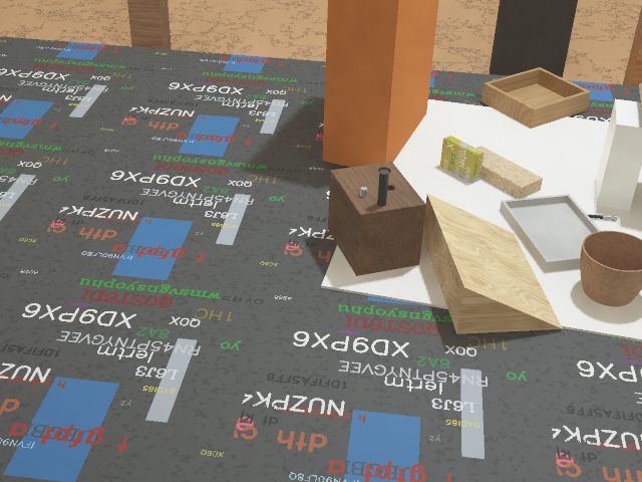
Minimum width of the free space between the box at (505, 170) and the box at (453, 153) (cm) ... 0.5
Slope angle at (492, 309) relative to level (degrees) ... 90
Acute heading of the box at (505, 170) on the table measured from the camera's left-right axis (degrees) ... 52
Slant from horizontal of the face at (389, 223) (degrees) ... 90
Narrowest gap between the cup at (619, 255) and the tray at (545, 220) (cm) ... 1.2
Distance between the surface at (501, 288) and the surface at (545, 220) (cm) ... 17.4
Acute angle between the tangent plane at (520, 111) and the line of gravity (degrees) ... 0
